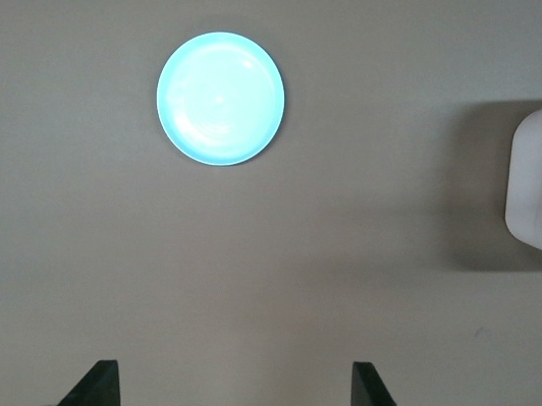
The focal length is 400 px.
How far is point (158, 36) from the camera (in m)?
0.572
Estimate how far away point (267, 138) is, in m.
0.580
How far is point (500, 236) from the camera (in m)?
0.610
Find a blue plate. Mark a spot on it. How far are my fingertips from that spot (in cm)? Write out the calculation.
Where the fingertips would meet: pixel (235, 384), depth: about 16.4 cm
Blue plate: pixel (220, 100), depth: about 57.9 cm
Ahead = object depth - fingertip depth = 57.9 - 16.4 = 41.5 cm
Right of the fingertips: about -4.7 cm
Down from the fingertips: about -26.1 cm
Total distance = sqrt(ahead^2 + right^2 + down^2) = sqrt(41.5^2 + (-4.7)^2 + (-26.1)^2) = 49.2 cm
